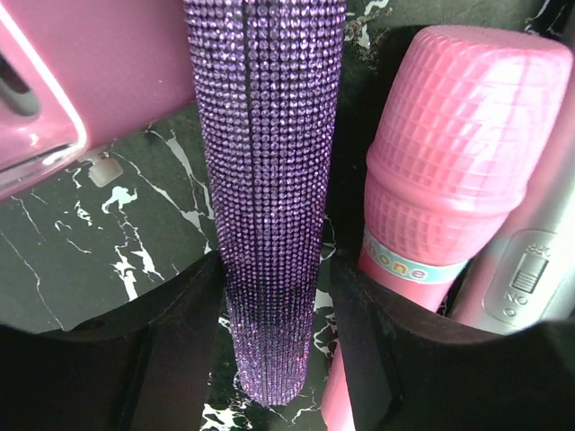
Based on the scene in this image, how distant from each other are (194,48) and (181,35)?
0.074 feet

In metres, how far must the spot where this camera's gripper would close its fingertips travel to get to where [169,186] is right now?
0.057

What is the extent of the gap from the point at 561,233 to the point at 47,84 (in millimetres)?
137

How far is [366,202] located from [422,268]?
1.05 inches

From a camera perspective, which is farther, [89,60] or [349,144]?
[349,144]

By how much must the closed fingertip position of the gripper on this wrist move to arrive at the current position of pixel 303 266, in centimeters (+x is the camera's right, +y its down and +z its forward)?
(1.0, -0.2, -2.8)

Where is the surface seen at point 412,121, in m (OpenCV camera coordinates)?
(0.032, -0.023, 0.084)

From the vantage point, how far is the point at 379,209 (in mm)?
105

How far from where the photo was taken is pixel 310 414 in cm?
24.4

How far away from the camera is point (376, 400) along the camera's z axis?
0.276ft

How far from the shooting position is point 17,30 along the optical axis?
6.2 centimetres

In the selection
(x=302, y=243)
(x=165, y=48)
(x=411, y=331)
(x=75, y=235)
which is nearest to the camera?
(x=411, y=331)

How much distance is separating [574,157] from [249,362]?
13.6 cm

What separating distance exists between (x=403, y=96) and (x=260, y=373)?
0.127 m

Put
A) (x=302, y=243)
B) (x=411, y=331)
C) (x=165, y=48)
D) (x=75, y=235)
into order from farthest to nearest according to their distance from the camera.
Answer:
(x=75, y=235)
(x=302, y=243)
(x=165, y=48)
(x=411, y=331)

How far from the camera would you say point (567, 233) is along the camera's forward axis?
10.4 centimetres

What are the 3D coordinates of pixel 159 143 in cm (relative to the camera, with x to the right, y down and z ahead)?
(-4.9, -3.1, 14.3)

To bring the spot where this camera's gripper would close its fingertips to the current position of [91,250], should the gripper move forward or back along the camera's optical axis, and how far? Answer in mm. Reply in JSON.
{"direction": "forward", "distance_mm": 35}

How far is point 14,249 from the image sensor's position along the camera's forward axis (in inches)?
7.63

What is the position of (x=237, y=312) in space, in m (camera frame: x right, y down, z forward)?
(-0.017, 0.037, 0.137)

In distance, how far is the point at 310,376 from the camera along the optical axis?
0.716ft

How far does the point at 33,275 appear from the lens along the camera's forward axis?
20.4cm

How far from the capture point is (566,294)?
0.376 ft

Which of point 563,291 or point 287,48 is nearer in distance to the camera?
point 287,48

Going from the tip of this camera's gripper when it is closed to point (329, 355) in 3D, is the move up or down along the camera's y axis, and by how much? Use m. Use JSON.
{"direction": "down", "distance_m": 0.061}

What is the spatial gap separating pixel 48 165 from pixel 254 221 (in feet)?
0.176

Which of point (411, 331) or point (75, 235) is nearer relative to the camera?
point (411, 331)
